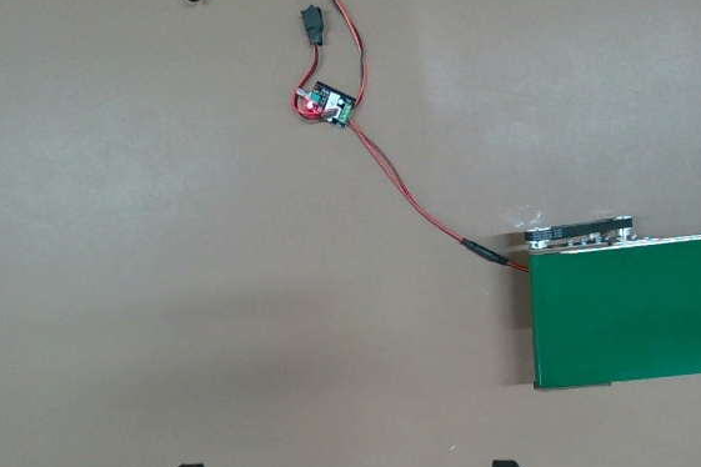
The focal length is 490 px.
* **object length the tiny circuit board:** 0.051m
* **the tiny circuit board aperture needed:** 0.034m
